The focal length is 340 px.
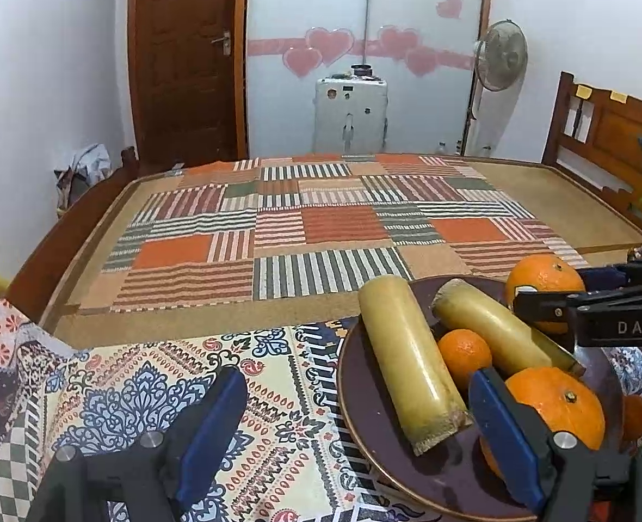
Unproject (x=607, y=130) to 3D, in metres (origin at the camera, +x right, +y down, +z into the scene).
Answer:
(1.193, -0.597, 0.953)

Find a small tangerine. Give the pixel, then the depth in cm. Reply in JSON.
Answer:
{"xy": [462, 354], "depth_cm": 17.1}

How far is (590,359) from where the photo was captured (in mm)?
177

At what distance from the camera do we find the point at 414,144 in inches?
81.01

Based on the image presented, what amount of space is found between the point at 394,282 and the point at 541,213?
36.90 inches

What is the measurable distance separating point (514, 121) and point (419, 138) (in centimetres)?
64.9

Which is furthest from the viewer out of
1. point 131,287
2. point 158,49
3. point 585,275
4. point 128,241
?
point 158,49

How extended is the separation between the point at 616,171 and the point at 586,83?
0.46 m

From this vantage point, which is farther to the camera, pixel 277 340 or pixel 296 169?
pixel 296 169

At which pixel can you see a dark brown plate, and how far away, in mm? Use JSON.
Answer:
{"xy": [375, 449], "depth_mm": 144}

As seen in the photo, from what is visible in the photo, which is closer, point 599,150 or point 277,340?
point 277,340

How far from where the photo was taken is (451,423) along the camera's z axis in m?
0.13

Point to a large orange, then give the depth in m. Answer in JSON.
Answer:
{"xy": [566, 411], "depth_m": 0.106}

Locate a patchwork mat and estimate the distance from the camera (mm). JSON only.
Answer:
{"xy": [326, 237], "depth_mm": 722}

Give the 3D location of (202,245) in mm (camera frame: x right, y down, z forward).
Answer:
(-262, -36, 704)

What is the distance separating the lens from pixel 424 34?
1648mm

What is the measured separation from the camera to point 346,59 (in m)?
1.72

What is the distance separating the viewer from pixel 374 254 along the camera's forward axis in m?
0.67

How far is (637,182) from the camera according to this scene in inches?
33.40

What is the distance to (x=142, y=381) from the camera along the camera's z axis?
0.21 m

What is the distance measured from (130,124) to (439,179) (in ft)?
7.84
